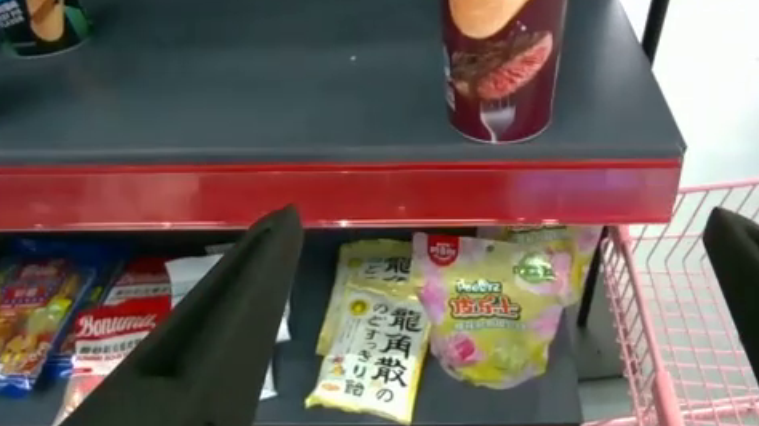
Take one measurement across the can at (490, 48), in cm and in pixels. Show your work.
Real span ≈ 6.1 cm
Edges: (444, 48), (559, 48)
Apparent span = 559 - 444 = 115 px
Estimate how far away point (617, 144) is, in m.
0.307
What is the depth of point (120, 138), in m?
0.324
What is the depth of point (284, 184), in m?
0.312
